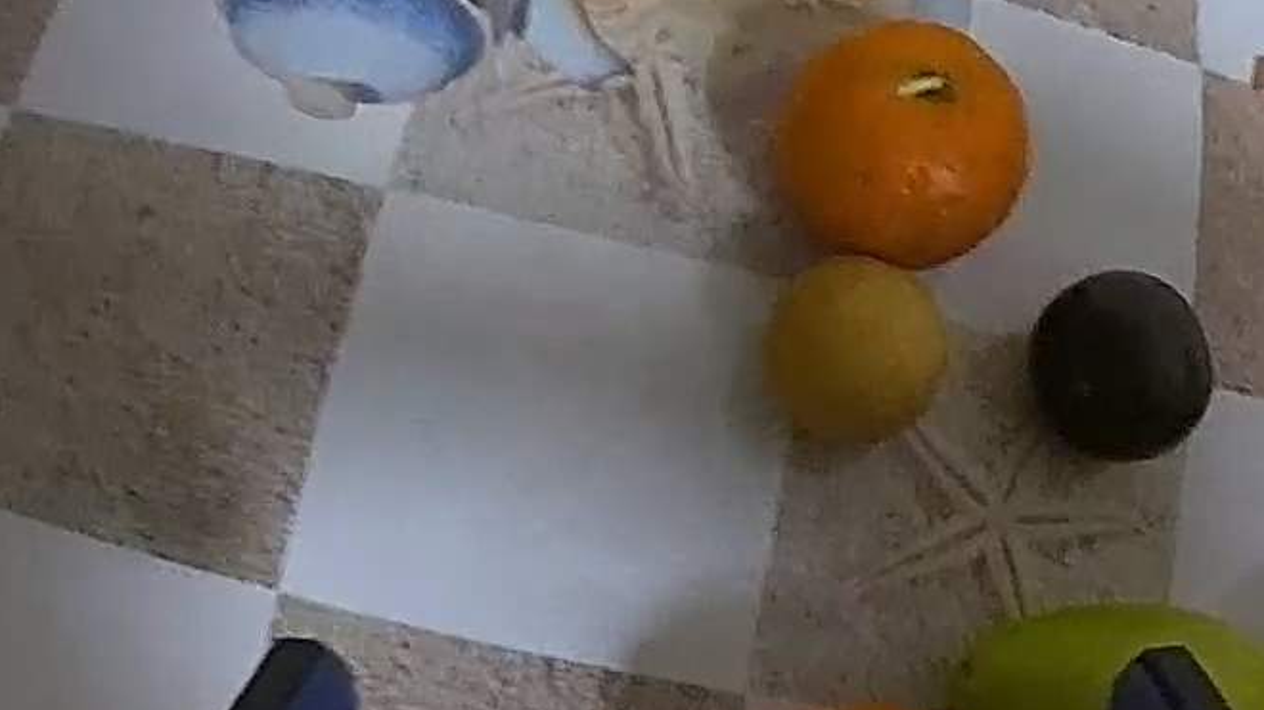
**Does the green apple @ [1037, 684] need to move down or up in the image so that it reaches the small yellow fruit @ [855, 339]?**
up

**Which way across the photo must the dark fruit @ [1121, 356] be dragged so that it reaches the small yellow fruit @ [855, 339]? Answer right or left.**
left

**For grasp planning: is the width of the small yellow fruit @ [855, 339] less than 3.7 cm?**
Yes.

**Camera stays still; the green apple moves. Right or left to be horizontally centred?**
left

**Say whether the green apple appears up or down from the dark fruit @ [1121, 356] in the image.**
down

